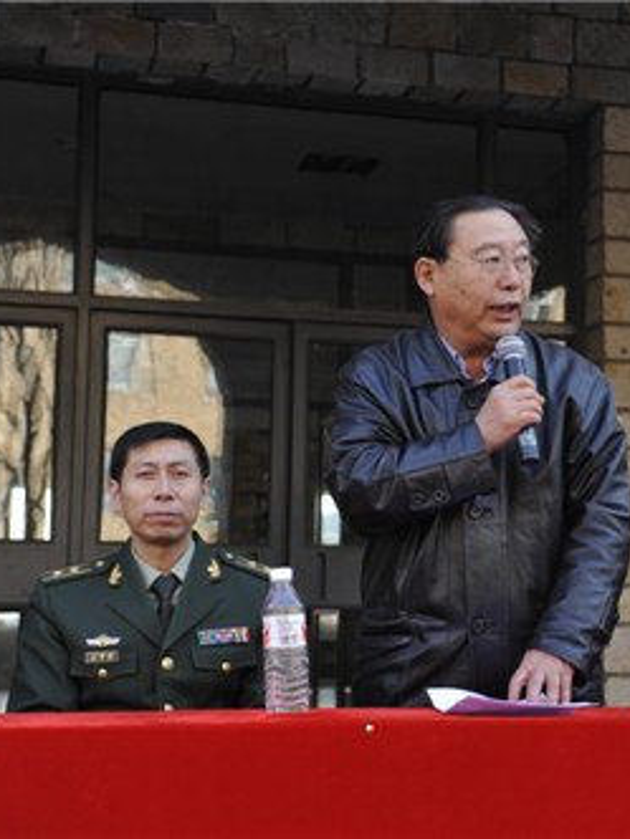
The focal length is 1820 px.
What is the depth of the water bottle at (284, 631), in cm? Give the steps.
Edges: (282, 566), (288, 712)
Real size ≈ 22.8 cm
Size in the image = sqrt((288 - 282)^2 + (712 - 566)^2) = 146 px
Depth = focal length * real size / size in the image = 1820 * 22.8 / 146 = 284.2 cm
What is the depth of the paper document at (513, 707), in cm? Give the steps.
Edges: (427, 691), (596, 706)
Real size ≈ 27.9 cm
Size in the image = sqrt((596 - 427)^2 + (706 - 691)^2) = 170 px
Depth = focal length * real size / size in the image = 1820 * 27.9 / 170 = 298.7 cm
